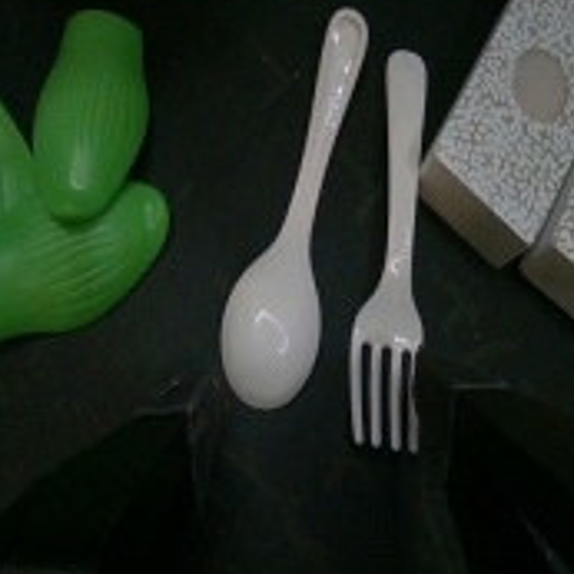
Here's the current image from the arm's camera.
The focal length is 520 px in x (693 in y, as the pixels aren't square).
Input: So how far away from us is the white spoon seen at (290, 273) in this picture?
Output: It's about 16.3 centimetres away.
Input: how far away is point (330, 214) from the camera in this shot
Output: About 17.5 centimetres from the camera.
Input: how far is point (409, 124) from the white spoon seen at (290, 273) in real life
Output: It comes to 5.5 centimetres.
